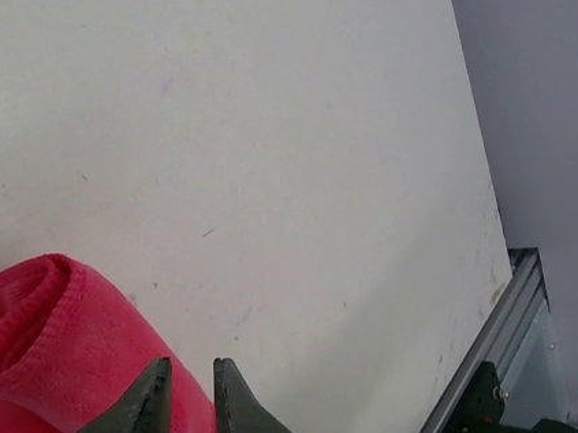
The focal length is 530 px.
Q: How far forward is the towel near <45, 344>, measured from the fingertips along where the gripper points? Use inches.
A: Approximately 1.2 inches.
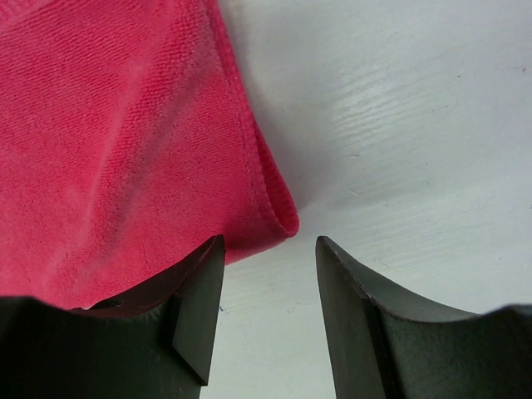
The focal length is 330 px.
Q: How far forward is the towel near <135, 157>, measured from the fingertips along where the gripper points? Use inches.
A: Approximately 1.1 inches.
